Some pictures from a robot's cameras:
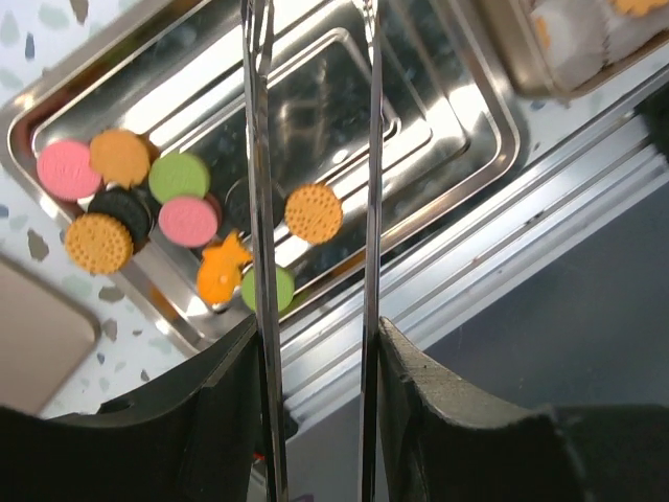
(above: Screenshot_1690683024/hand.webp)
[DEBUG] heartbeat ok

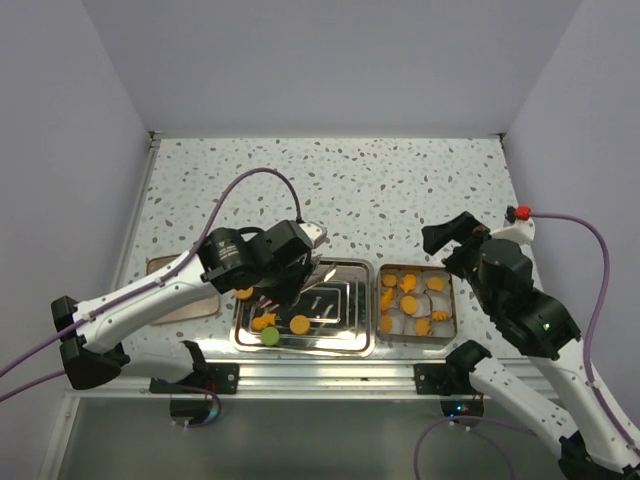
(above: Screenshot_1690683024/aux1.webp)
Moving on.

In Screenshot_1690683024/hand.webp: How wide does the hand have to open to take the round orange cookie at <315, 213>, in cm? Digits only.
4.6
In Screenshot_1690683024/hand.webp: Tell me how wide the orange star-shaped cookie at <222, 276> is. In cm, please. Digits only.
3.4
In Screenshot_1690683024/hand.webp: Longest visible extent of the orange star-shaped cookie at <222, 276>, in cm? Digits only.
6.4
